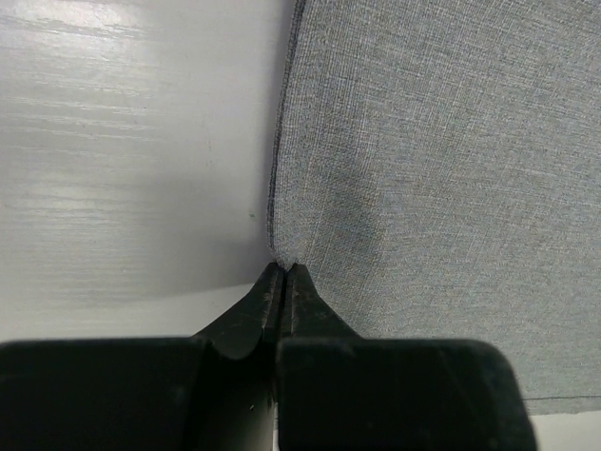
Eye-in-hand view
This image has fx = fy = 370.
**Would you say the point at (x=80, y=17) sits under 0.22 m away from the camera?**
Yes.

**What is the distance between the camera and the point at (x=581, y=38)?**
The point at (x=581, y=38) sits 0.133 m from the camera.

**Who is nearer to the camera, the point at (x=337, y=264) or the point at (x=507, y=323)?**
Between the point at (x=337, y=264) and the point at (x=507, y=323), the one more in the foreground is the point at (x=337, y=264).

